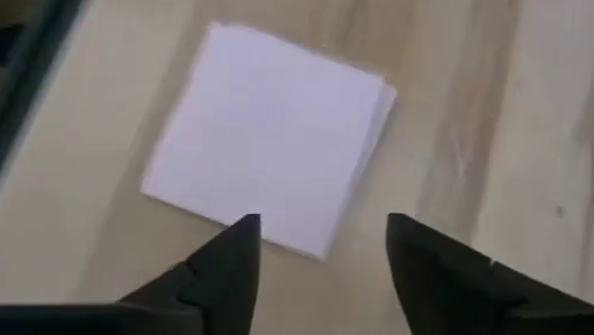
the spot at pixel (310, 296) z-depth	15 cm.
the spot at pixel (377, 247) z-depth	15 cm.
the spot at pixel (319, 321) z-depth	15 cm.
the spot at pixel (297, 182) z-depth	15 cm.
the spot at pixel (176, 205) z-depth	15 cm.
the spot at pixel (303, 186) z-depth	15 cm.
